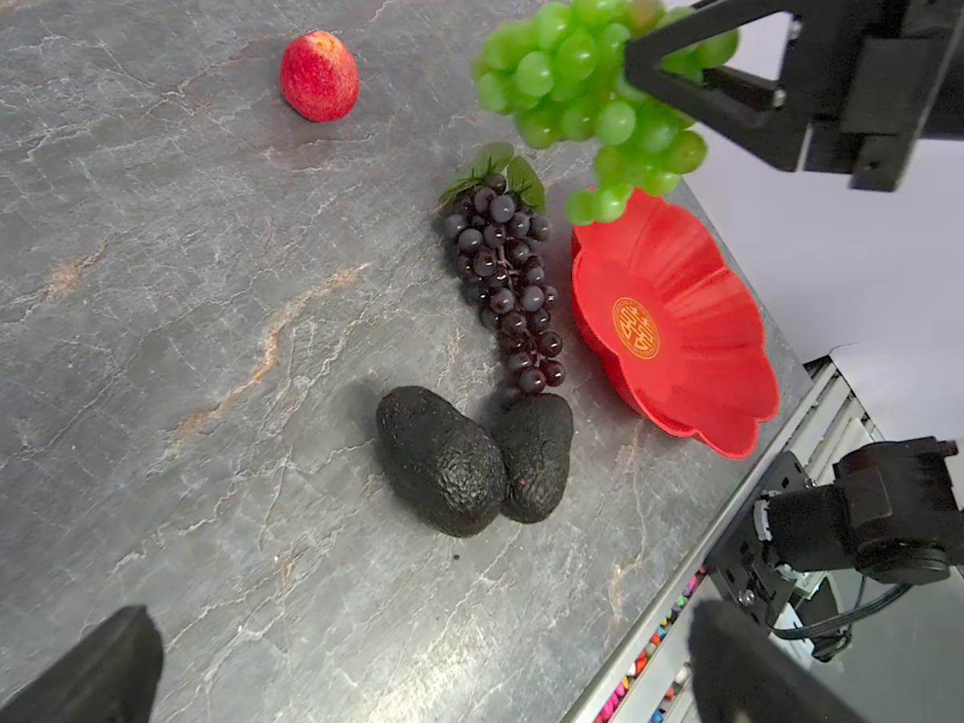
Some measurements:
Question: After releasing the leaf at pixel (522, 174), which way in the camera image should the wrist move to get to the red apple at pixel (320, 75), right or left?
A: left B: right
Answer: A

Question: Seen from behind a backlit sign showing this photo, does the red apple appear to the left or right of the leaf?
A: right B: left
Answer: A

